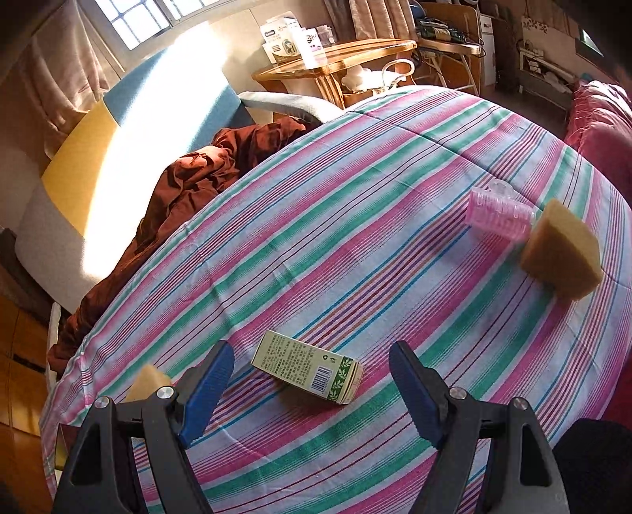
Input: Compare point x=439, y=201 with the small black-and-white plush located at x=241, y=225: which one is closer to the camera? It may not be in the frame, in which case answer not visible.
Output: not visible
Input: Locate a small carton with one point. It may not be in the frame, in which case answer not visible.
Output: x=308, y=372
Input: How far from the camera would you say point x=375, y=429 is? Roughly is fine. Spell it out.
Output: one hundred thirty-nine millimetres
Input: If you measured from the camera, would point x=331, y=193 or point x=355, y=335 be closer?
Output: point x=355, y=335
